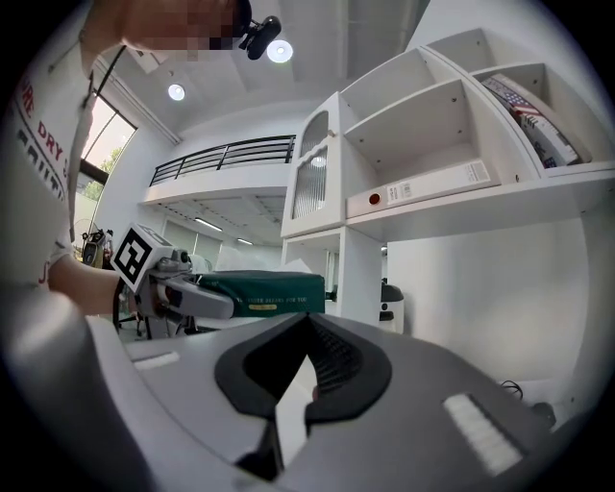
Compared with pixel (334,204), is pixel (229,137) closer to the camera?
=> nope
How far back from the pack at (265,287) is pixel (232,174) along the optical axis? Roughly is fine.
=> 2152 millimetres
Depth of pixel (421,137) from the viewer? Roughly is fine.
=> 339 millimetres
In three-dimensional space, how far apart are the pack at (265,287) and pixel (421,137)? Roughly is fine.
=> 600 millimetres
